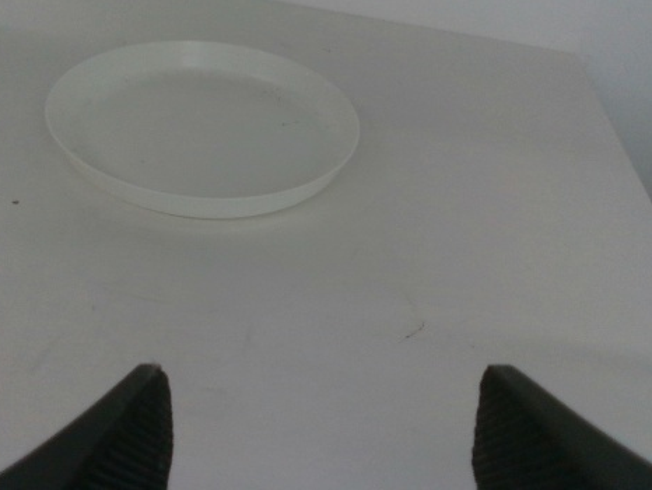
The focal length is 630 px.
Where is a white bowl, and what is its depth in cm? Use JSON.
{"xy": [202, 123], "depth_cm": 40.8}
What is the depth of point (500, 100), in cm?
49.6
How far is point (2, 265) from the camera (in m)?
0.300
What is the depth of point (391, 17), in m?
0.585
